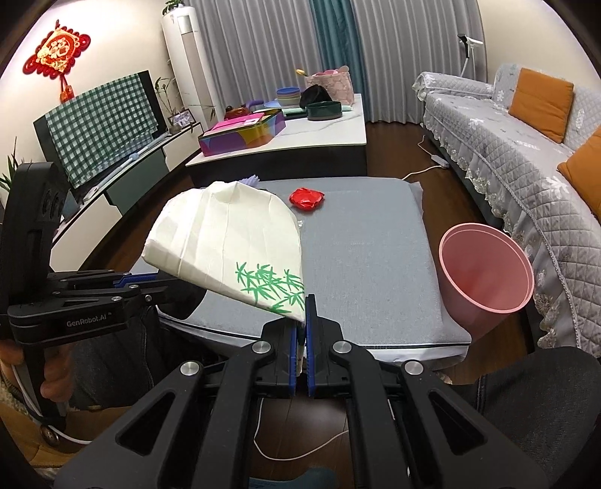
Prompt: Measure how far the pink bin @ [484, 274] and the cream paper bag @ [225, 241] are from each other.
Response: approximately 64.9 centimeters

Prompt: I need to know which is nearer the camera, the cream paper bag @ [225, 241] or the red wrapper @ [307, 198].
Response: the cream paper bag

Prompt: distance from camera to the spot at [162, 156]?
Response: approximately 142.5 centimeters

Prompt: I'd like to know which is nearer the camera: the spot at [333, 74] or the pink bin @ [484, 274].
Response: the pink bin @ [484, 274]

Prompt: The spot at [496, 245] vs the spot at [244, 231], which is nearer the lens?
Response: the spot at [244, 231]

